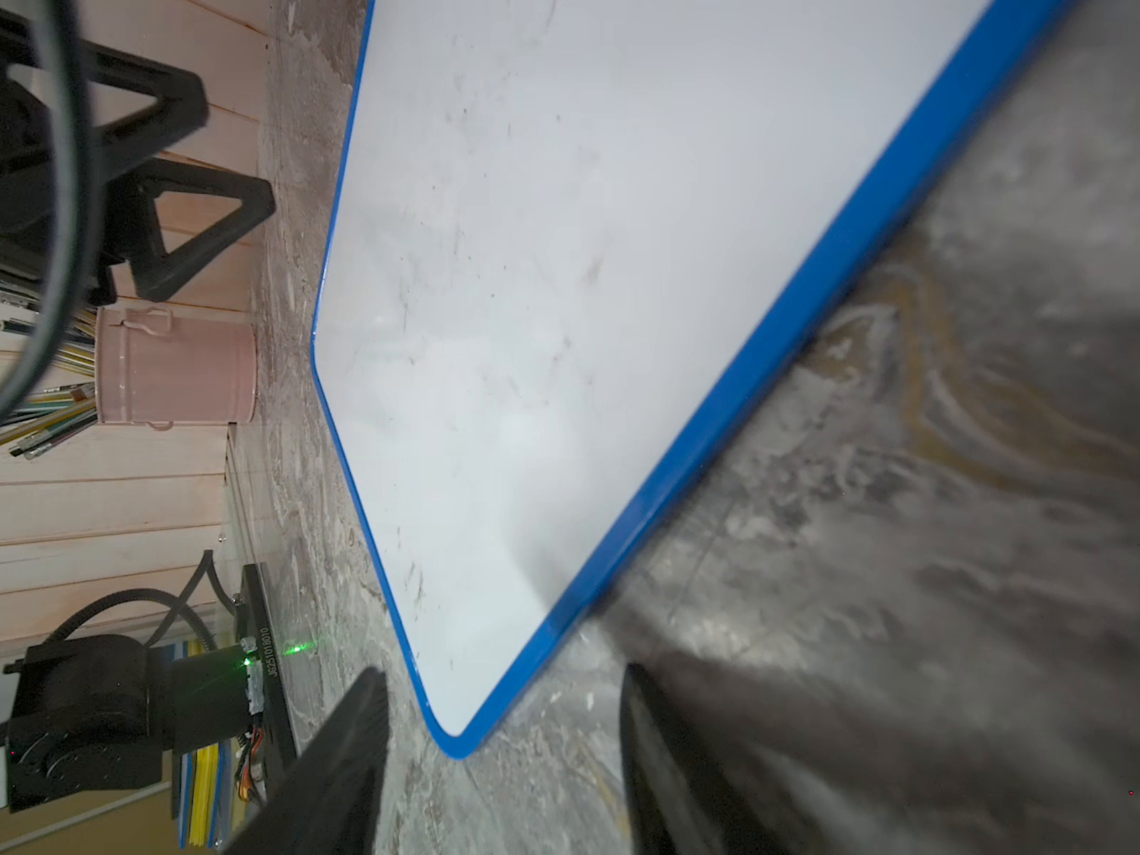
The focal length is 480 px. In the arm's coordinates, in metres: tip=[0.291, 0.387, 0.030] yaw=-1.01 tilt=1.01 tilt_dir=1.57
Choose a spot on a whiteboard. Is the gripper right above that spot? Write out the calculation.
Whiteboard: pixel (628, 179)
Spot straight below the gripper: (580, 665)
Offset right in the image ≈ 0.017 m
Offset up in the image ≈ 0.093 m
Image right, in the arm's axes = (cos(yaw), sin(yaw)) = (cos(-1.01), sin(-1.01)) = (0.532, -0.847)
Image up, in the arm's axes = (-sin(yaw), cos(yaw)) = (0.847, 0.532)
Move = offset right × image right + offset up × image up = 0.017 × (0.532, -0.847) + 0.093 × (0.847, 0.532) = (0.088, 0.035) m
Goal = tip + move = (0.291, 0.387) + (0.088, 0.035) = (0.379, 0.422) m
Distance to move = √(0.088² + 0.035²) = 0.095 m
Lined up (within 0.02 m)? 0.095 ≥ 0.02, so no
